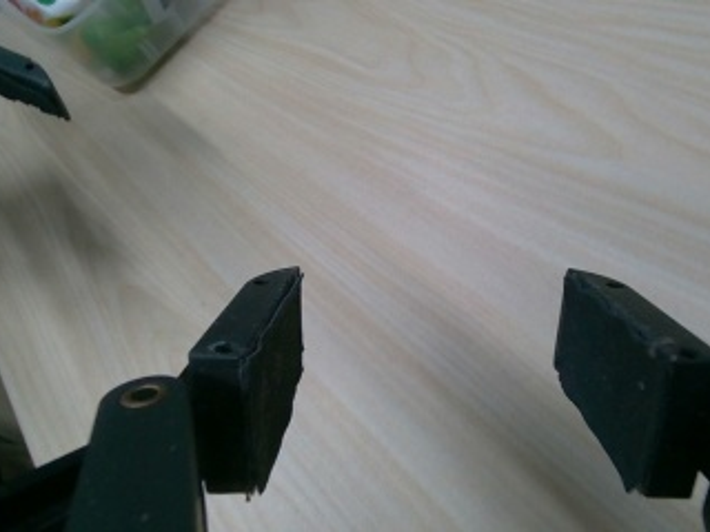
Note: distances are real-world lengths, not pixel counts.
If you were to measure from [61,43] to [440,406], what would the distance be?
0.950 ft

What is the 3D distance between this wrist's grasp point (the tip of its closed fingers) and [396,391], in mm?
57

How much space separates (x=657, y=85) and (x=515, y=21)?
0.07 m

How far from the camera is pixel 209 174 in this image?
0.25m

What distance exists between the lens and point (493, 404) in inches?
5.68

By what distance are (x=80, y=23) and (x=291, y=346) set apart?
0.28 m

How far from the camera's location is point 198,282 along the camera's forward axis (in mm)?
216

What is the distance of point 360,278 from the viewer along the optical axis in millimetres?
184

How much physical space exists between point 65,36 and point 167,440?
29.7 cm

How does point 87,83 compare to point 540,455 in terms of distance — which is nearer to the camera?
point 540,455

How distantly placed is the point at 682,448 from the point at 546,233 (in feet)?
0.34

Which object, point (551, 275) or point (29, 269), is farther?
point (29, 269)

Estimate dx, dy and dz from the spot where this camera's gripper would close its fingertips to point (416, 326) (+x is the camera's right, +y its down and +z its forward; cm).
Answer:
(0.6, 1.2, 5.5)

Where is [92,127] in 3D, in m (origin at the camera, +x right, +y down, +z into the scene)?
(-0.168, -0.089, 0.317)

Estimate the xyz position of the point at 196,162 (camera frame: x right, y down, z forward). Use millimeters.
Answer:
(-83, -54, 258)

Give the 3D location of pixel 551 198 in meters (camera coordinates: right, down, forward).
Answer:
(0.070, -0.024, 0.168)

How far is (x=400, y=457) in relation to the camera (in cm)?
14.8

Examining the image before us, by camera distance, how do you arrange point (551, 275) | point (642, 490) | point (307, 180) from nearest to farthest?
point (642, 490), point (551, 275), point (307, 180)

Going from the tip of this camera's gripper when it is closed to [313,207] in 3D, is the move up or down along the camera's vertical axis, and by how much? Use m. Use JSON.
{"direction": "up", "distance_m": 0.034}

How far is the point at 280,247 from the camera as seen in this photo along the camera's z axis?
20.7 cm

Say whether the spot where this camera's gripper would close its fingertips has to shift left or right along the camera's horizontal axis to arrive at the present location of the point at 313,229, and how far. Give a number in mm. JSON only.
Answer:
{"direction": "left", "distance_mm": 32}

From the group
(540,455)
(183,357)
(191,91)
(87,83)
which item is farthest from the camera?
(87,83)

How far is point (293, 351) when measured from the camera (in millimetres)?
92

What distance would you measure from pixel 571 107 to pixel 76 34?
0.873 feet

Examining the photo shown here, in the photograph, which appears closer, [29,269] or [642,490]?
[642,490]

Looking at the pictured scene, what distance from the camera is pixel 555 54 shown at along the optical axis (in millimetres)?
197

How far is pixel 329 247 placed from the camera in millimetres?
197
